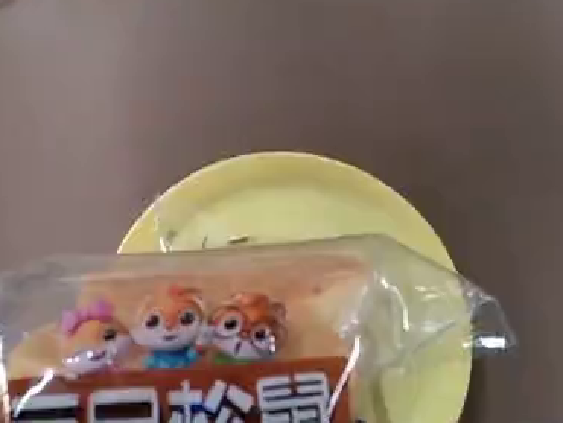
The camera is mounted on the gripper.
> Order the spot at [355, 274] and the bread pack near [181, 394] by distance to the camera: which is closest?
bread pack near [181, 394]
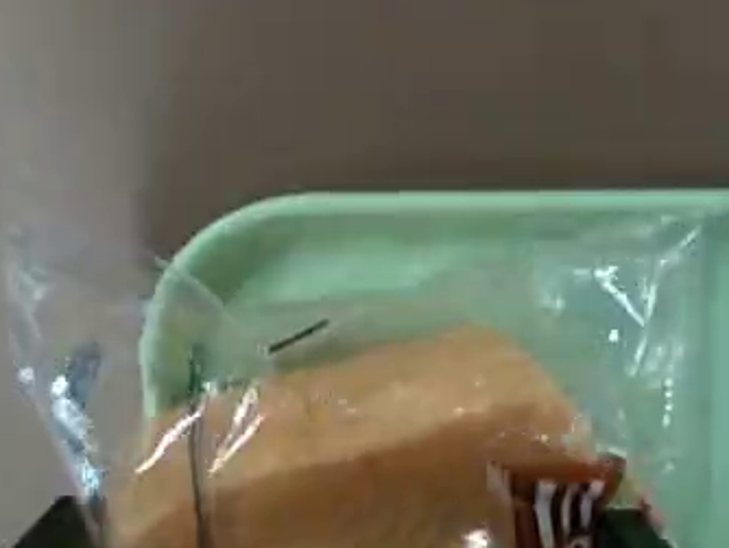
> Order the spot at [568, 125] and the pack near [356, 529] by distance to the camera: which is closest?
pack near [356, 529]
